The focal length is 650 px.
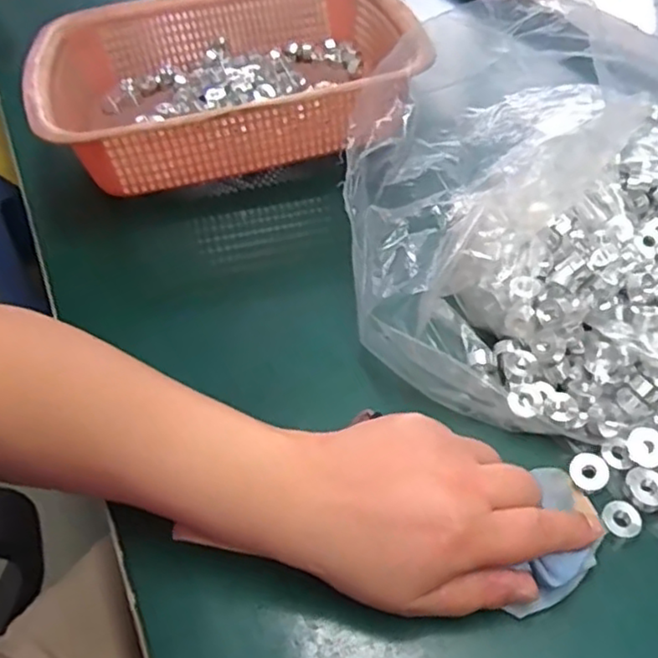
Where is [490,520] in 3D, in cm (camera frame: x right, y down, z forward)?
(6.8, 7.8, 27.5)

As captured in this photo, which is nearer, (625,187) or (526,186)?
(526,186)

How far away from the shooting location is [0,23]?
0.831 m

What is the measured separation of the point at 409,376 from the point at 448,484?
3.95 inches

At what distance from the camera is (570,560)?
0.295 meters

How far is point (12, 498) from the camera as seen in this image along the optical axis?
0.546 meters

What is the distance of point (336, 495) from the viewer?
28.1cm

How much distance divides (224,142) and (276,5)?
0.192 m

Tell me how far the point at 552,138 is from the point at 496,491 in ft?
0.684

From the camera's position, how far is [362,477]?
0.283 metres

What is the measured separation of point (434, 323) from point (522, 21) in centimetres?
18.7

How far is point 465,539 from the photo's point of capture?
27.0cm

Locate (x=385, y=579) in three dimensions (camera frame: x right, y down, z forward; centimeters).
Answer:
(2.4, 10.0, 27.3)

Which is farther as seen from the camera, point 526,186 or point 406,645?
point 526,186

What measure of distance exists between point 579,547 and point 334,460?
0.390ft

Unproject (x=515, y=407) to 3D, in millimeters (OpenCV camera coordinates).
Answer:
(100, 40, 344)

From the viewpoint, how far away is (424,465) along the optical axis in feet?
0.921

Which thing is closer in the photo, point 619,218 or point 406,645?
point 406,645

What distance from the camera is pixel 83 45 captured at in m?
0.572

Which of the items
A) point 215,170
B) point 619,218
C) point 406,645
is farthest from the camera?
point 215,170

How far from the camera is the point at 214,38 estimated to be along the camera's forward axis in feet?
1.938

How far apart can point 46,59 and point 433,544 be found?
47.0cm

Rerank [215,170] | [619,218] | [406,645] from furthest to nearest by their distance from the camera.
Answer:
[215,170] > [619,218] > [406,645]
